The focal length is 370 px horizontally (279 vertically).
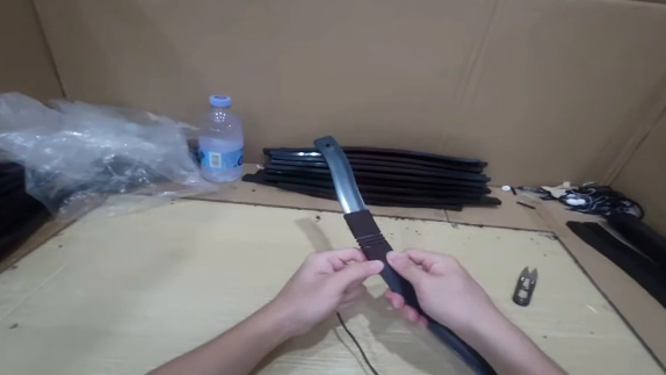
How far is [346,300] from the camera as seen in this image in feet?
1.191

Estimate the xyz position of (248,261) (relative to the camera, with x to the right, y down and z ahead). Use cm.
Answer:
(-11.0, 12.9, 49.2)

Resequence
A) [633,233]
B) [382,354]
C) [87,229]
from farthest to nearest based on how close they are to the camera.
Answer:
[633,233], [87,229], [382,354]

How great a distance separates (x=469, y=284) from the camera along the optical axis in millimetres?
310

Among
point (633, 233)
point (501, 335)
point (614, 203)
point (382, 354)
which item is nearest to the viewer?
point (501, 335)

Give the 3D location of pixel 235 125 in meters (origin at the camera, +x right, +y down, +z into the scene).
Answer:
(-0.163, -0.139, 0.627)

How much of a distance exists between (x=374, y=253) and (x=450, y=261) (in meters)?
0.073

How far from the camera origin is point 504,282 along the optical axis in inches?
18.75

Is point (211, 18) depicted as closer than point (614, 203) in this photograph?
Yes

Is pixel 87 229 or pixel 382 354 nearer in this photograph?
pixel 382 354

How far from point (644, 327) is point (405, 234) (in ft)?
1.045

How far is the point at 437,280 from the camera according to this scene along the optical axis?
0.314m

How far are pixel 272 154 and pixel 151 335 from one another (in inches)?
15.61

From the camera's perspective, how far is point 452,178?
64.9 cm

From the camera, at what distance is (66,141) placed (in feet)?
1.557

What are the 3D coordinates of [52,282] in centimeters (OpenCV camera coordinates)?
(-31.8, 14.2, 44.0)

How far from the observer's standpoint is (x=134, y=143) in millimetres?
519

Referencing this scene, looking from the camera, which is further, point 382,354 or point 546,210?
point 546,210

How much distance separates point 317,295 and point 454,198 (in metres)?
0.393

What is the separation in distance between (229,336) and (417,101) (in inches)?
21.51

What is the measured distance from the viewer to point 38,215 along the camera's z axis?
528 millimetres

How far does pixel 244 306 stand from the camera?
0.430m

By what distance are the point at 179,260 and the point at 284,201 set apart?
0.659ft
